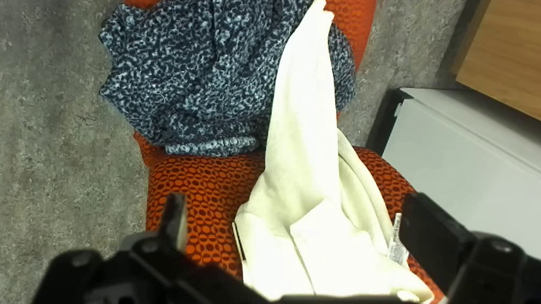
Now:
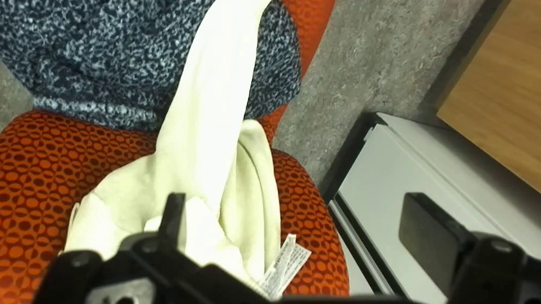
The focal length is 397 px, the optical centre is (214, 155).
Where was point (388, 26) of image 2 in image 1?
[398, 10]
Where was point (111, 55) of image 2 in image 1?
[221, 99]
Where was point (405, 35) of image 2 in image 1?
[415, 14]
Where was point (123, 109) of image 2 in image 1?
[235, 140]
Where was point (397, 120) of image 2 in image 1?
[421, 91]
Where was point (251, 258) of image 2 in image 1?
[374, 237]
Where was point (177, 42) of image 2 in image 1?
[265, 77]
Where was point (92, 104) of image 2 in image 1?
[214, 142]
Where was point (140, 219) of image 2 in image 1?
[283, 225]
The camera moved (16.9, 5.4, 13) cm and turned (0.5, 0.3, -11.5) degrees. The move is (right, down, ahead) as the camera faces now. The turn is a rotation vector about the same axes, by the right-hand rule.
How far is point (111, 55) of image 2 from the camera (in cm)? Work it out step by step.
Match in image 1: (221, 99)
Lens distortion: small
Corrected for the turn = (221, 99) rotated by (-0.5, -0.3, 11.5) degrees = (230, 105)
Shift in x = 230 − 111 = 119 px
Pixels from centre = 230 − 214 = 16 px
Depth = (focal length × move right − pixels from centre × move ahead) / shift = (397 × 16.9 − 16 × 13) / 119 = (6709.3 − 208) / 119 = 6501.3 / 119 = 54.6 cm
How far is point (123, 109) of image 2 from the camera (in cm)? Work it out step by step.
Match in image 1: (235, 140)
Lens distortion: small
Corrected for the turn = (235, 140) rotated by (-0.5, -0.3, 11.5) degrees = (235, 148)
Shift in x = 235 − 123 = 112 px
Pixels from centre = 235 − 214 = 21 px
Depth = (focal length × move right − pixels from centre × move ahead) / shift = (397 × 16.9 − 21 × 13) / 112 = (6709.3 − 273) / 112 = 6436.3 / 112 = 57.5 cm
